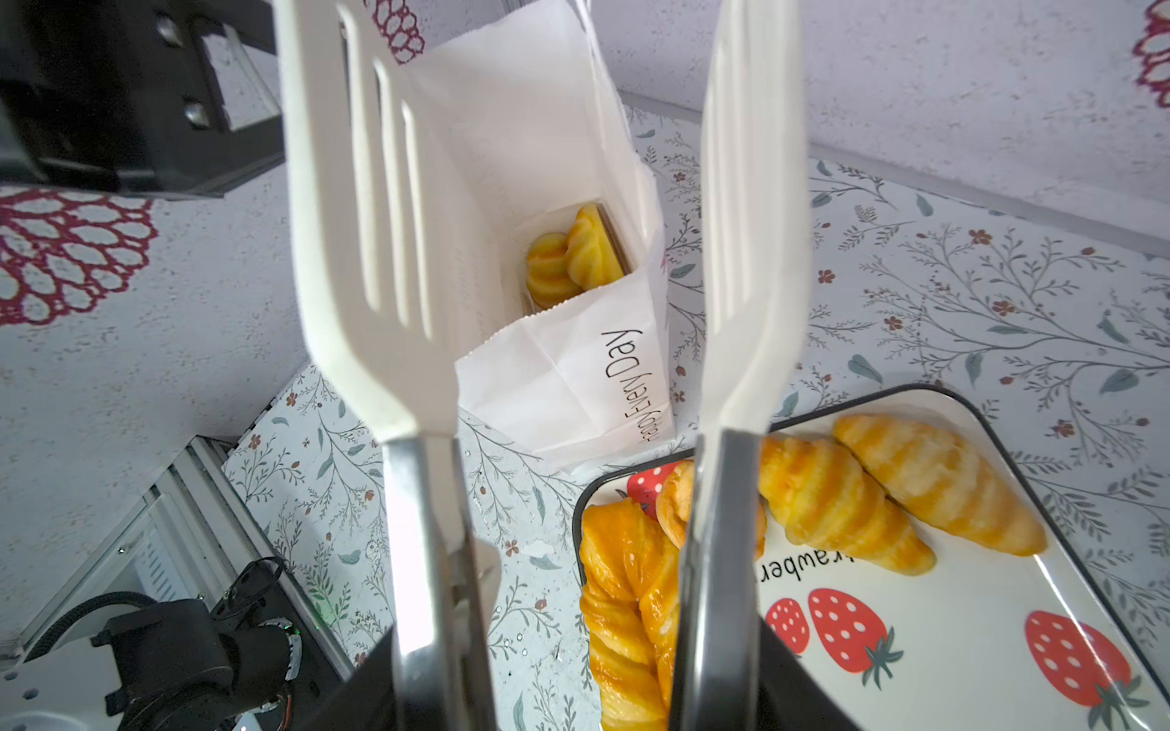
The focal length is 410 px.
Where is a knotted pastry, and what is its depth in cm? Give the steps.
Location: (932, 470)
Opposite edges: (915, 515), (973, 446)
Size in pixels = √((973 − 915)² + (515 − 446)²) = 90 px
Physical size ≈ 6.3 cm
Depth = focal length × physical size / size in pixels = 410 × 6.3 / 90 = 28.7 cm
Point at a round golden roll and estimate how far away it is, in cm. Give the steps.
Location: (830, 506)
Opposite edges: (803, 543), (873, 480)
Size in pixels = √((873 − 803)² + (543 − 480)²) = 94 px
Physical size ≈ 7.1 cm
Depth = focal length × physical size / size in pixels = 410 × 7.1 / 94 = 31.0 cm
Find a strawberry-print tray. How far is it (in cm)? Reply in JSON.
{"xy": [1009, 648], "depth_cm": 28.6}
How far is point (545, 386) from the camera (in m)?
0.221
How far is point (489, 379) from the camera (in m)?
0.198
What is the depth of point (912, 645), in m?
0.299
